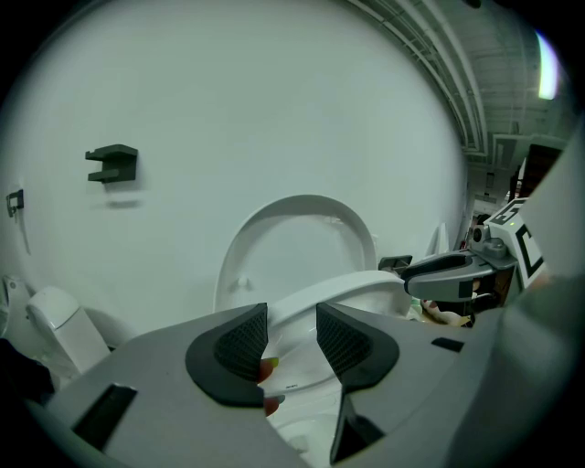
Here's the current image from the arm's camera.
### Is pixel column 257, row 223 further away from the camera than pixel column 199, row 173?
no

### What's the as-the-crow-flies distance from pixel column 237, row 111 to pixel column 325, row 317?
approx. 537 mm

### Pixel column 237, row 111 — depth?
approx. 322 mm

